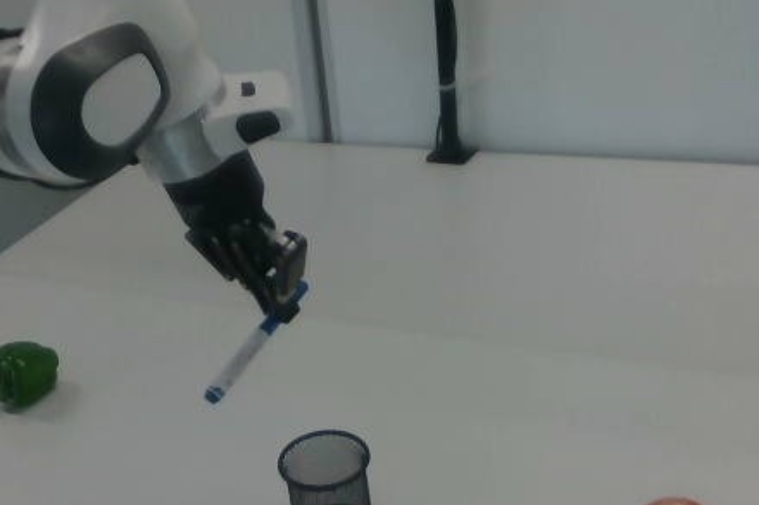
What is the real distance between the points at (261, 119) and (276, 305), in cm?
19.0
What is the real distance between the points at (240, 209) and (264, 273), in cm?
7.5
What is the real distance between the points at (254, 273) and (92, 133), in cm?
23.4
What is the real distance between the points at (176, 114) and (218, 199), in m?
0.081
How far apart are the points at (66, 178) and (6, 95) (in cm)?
6.5
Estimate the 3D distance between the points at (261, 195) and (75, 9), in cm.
21.7
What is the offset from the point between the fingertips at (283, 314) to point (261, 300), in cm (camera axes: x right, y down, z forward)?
-2.0, -1.2, -1.4
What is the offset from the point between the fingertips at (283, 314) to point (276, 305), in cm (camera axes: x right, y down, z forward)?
-0.6, -0.6, -2.8
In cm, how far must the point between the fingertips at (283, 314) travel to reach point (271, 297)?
3.8
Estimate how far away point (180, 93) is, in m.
0.763
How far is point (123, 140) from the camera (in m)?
0.708
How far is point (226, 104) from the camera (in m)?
0.786
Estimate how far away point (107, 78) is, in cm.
68.8
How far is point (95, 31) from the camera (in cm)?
69.9
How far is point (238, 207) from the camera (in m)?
0.834
